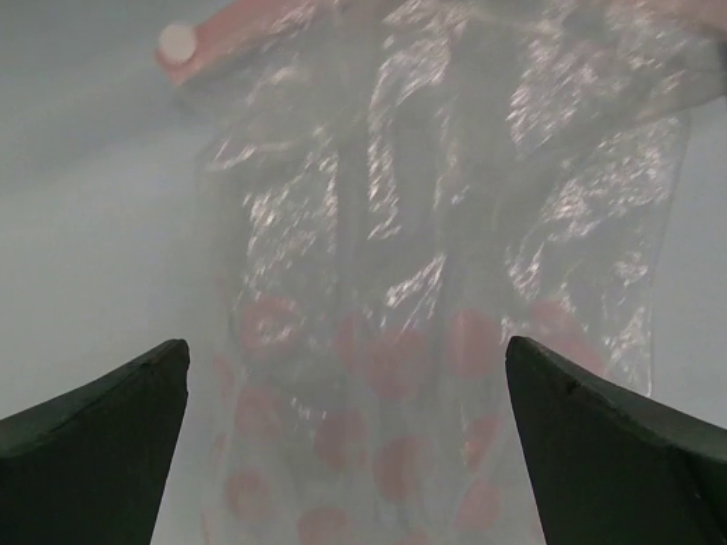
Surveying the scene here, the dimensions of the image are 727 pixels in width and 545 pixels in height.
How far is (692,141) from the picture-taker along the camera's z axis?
232 millimetres

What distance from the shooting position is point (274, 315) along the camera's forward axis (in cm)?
28.1

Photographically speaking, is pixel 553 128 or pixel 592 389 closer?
pixel 592 389

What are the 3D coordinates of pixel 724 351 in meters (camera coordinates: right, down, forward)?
(0.159, 0.035, 0.239)

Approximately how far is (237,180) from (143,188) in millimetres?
55

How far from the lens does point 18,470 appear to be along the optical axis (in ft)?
0.24

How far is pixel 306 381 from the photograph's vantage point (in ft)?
0.92

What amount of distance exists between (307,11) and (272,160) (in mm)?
71

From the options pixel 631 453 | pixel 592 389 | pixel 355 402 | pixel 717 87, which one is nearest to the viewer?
pixel 631 453

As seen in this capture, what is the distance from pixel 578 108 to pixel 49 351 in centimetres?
31.1

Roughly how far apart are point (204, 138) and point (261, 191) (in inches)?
1.60

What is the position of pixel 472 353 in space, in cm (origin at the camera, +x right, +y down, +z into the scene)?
(5.2, 3.9, 26.2)

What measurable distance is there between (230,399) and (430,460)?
0.363ft

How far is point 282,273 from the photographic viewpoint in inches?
10.90

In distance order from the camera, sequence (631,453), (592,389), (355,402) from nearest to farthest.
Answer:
1. (631,453)
2. (592,389)
3. (355,402)

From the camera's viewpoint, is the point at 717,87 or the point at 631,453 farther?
the point at 717,87

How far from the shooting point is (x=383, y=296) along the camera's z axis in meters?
0.27

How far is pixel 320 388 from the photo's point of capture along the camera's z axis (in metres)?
0.28

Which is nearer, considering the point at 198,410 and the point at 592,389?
the point at 592,389

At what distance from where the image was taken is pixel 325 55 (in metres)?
0.26

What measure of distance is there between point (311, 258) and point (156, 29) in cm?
14.0

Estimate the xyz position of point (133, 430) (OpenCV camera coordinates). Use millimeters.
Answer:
(-48, 33, 110)

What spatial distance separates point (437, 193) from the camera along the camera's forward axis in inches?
10.09
